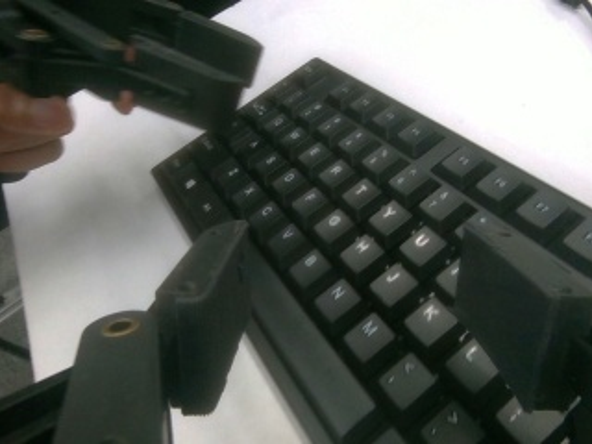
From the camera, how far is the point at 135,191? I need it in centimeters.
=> 26.1cm
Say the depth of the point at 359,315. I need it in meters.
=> 0.145m
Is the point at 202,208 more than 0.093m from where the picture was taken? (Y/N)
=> Y
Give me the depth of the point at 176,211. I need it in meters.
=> 0.217m
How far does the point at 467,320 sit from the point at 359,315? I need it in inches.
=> 2.2in
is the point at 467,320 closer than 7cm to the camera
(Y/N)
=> N
